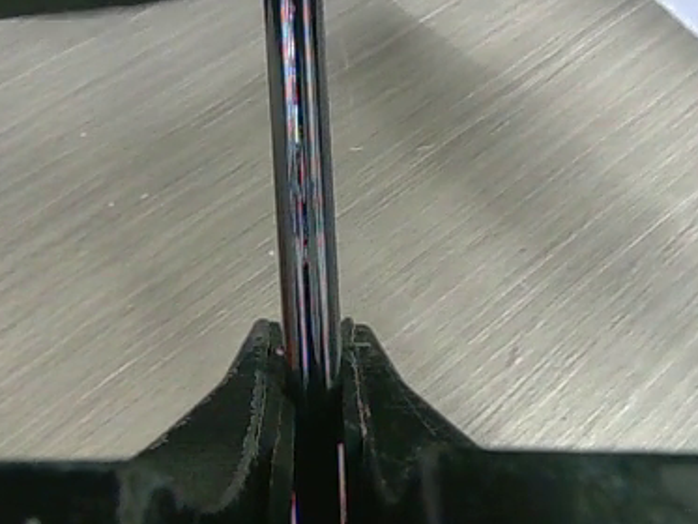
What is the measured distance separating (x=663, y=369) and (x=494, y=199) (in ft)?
0.489

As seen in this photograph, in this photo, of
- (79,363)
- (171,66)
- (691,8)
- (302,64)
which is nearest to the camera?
(302,64)

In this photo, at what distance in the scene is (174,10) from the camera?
52.9 centimetres

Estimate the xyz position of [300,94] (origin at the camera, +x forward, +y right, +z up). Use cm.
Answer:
(9.8, -0.7, 2.2)

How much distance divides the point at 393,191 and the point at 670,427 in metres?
0.222

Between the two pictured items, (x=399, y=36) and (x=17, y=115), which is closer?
(x=17, y=115)

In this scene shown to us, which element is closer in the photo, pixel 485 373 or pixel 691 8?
pixel 485 373

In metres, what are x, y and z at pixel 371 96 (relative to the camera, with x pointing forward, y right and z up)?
(0.515, 0.016, 0.116)

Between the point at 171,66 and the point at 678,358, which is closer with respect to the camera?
the point at 678,358

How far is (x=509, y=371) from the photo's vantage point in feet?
1.461

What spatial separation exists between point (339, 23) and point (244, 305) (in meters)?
0.229

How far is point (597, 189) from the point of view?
50.1 cm

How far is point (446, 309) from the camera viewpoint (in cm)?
45.8

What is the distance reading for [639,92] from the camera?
537mm

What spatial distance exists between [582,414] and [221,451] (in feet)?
1.288

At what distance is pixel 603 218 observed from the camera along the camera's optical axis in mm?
493

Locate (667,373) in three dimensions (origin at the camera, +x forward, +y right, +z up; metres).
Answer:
(0.454, 0.195, -0.068)

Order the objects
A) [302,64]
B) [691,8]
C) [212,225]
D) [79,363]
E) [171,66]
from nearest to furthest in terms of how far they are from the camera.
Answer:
[302,64], [79,363], [212,225], [171,66], [691,8]

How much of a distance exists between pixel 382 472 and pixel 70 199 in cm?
43.3

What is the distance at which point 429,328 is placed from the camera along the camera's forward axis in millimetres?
452

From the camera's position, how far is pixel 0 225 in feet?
1.484

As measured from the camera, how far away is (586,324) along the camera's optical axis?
18.19 inches

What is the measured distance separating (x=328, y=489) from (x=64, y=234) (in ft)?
1.304
